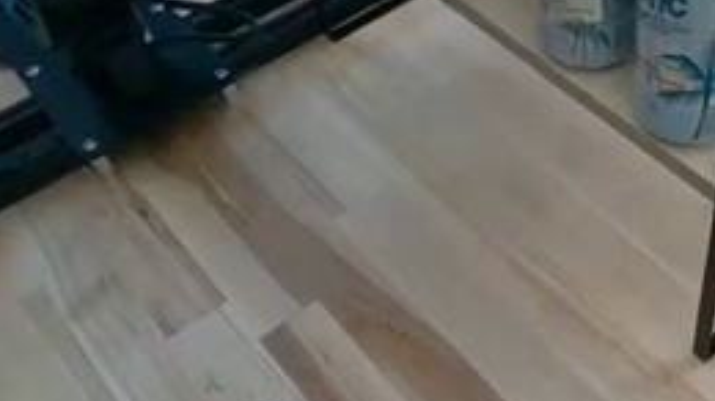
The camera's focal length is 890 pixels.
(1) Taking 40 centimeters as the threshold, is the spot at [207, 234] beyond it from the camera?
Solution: yes
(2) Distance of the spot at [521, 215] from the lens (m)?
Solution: 0.596 meters
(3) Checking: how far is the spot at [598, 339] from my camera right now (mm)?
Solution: 520 millimeters
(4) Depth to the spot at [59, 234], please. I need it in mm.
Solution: 672 millimeters
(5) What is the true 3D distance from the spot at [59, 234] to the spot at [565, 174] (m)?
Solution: 0.354 meters
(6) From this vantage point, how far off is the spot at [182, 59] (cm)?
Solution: 71.9 centimeters
